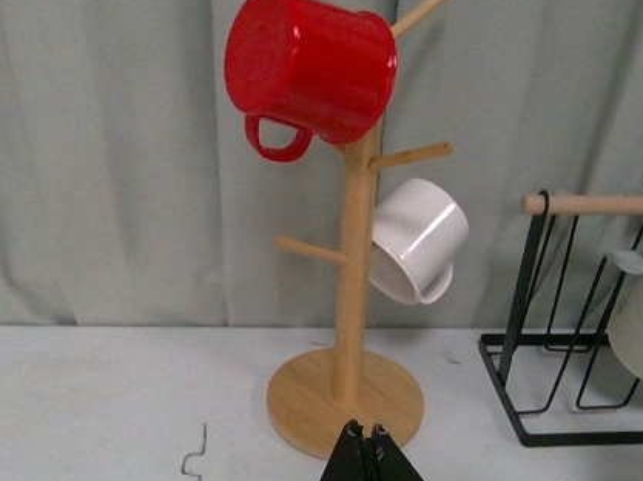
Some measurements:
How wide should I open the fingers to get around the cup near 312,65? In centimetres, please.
9.0 cm

